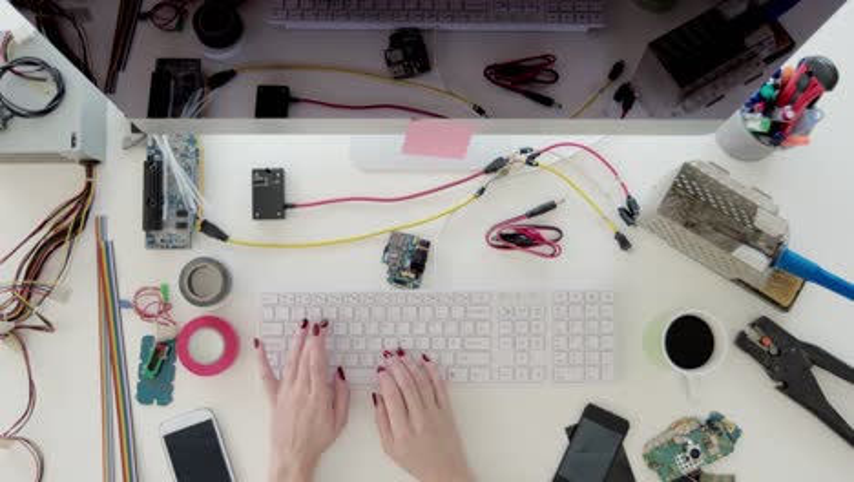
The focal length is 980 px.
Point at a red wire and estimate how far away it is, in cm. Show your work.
Position in the image: (387, 198)
Opposite edges: (291, 207), (482, 174)
Size in pixels = √((482 - 291)² + (207 - 174)²) = 194 px
Physical size ≈ 24.0 cm
Depth = focal length · physical size / size in pixels = 980 · 24.0 / 194 = 121.2 cm
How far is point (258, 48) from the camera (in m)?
0.935
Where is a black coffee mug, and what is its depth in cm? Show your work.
Position in the image: (694, 345)
Opposite edges: (692, 311), (694, 398)
Size in pixels = √((694 - 692)² + (398 - 311)²) = 87 px
Physical size ≈ 10.3 cm
Depth = focal length · physical size / size in pixels = 980 · 10.3 / 87 = 116.0 cm
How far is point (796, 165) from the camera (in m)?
1.200
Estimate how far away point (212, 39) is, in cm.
92.0
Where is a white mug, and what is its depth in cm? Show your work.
Position in the image: (710, 360)
Opposite edges: (690, 400), (703, 313)
Size in pixels = √((703 - 690)² + (400 - 313)²) = 88 px
Physical size ≈ 10.5 cm
Depth = focal length · physical size / size in pixels = 980 · 10.5 / 88 = 116.9 cm
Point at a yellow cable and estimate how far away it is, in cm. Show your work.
Position in the image: (356, 236)
Opposite edges: (227, 241), (479, 196)
Size in pixels = √((479 - 227)² + (241 - 196)²) = 256 px
Physical size ≈ 31.5 cm
Depth = focal length · physical size / size in pixels = 980 · 31.5 / 256 = 120.6 cm
